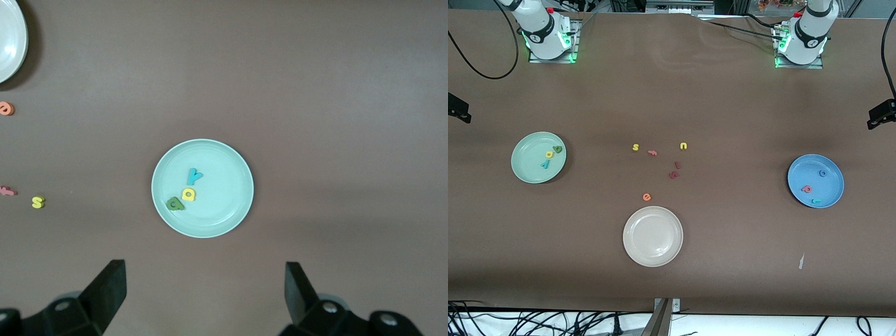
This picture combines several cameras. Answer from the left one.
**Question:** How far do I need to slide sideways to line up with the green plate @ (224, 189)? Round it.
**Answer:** right 1 cm

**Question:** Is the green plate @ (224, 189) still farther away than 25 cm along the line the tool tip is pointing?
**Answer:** yes

